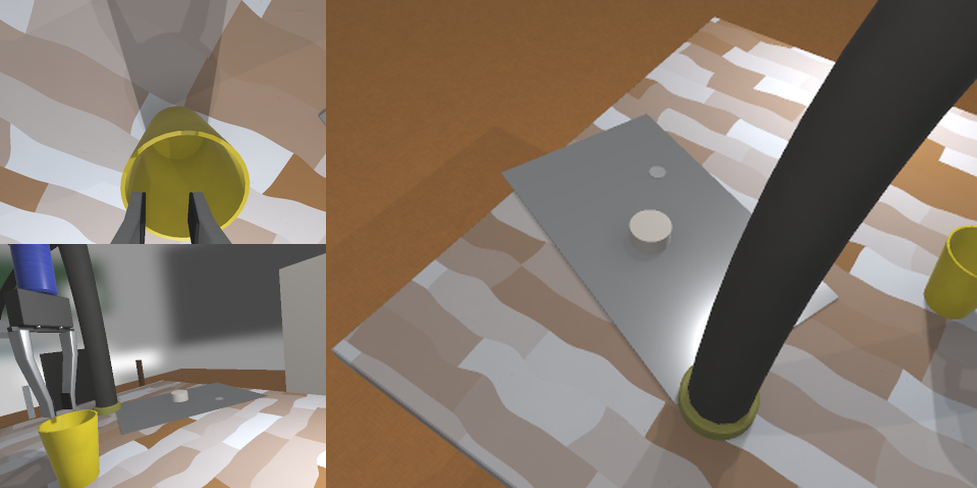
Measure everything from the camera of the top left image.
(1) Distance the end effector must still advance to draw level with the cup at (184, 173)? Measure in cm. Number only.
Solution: 8.8
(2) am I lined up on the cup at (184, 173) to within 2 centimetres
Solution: Nope
